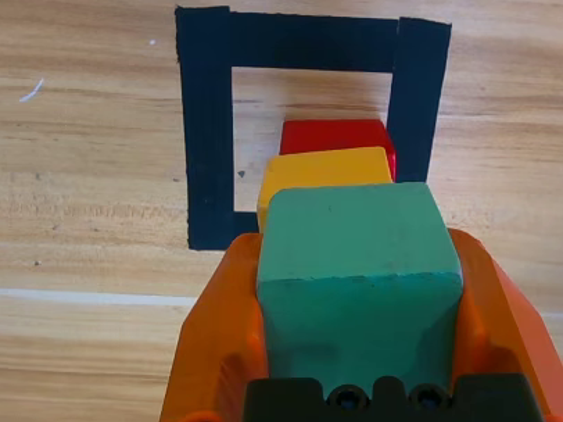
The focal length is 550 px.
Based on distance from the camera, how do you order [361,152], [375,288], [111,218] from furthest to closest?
[111,218], [361,152], [375,288]

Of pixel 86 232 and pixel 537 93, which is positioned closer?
pixel 537 93

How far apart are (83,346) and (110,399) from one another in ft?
0.121

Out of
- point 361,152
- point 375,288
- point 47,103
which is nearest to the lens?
point 375,288

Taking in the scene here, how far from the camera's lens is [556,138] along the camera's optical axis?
0.217 meters

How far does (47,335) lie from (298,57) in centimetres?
18.4

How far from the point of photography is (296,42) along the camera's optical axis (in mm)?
207

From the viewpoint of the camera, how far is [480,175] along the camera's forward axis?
0.742 ft

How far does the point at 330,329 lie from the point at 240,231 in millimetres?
134

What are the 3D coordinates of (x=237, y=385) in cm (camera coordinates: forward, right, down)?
(9.9, -0.8, 3.1)

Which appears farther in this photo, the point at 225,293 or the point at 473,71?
the point at 473,71

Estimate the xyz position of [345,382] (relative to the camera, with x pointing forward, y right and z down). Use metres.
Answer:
(0.121, 0.015, 0.039)

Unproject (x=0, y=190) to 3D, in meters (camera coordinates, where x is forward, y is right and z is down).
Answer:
(0.242, -0.120, -0.009)

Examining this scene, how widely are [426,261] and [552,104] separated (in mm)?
139

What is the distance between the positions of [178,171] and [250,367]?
0.144m

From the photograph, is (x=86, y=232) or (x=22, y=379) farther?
(x=22, y=379)

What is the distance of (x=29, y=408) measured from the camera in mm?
301

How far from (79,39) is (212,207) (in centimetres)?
8.3

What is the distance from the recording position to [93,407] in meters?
0.298

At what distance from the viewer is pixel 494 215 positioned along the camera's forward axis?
23.4 cm

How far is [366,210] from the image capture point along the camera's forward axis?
0.125 meters

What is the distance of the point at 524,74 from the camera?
0.206m

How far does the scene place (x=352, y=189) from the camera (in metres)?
0.132
